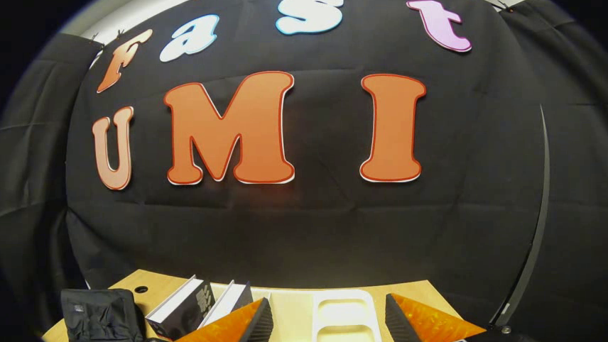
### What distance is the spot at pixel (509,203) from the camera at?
483 millimeters.

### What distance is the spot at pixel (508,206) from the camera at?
484 millimeters.

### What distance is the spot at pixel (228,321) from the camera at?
97 millimeters.

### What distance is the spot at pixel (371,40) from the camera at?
478 millimeters.

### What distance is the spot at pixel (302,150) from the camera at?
529 millimeters.

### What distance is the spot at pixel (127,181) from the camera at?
572 millimeters.

